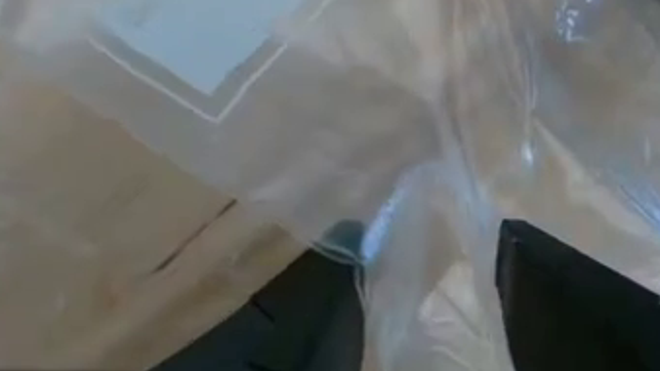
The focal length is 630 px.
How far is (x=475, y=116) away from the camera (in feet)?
0.475

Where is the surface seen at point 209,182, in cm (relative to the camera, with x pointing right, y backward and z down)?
(-2.1, -11.3, -0.1)

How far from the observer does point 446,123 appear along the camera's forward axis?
0.460 ft

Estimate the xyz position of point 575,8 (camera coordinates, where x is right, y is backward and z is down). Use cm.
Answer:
(6.7, -16.6, -4.8)

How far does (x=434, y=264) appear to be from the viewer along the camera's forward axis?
136mm

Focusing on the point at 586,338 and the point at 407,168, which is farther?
the point at 407,168

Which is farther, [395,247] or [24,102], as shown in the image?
[395,247]

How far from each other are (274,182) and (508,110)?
0.065m

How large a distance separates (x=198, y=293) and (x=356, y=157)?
0.041 m

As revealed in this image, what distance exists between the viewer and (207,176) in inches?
4.45

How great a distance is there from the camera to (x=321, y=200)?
4.88 inches

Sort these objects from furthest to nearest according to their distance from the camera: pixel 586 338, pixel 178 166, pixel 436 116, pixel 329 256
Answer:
pixel 436 116 > pixel 178 166 > pixel 329 256 > pixel 586 338

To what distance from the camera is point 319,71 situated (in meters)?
0.126

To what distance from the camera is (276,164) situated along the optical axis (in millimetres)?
120

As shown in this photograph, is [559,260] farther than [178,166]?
No

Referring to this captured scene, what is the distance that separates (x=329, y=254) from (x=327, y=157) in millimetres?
39

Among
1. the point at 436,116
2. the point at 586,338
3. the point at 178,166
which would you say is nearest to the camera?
the point at 586,338

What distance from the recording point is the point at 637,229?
17.0cm

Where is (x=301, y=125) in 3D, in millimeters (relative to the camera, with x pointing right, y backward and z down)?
(-5, -123, -12)

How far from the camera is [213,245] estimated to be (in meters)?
0.113

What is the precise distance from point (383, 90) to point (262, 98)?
2.8 cm

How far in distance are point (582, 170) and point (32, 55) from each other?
0.426 ft

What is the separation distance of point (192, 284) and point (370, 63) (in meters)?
0.057
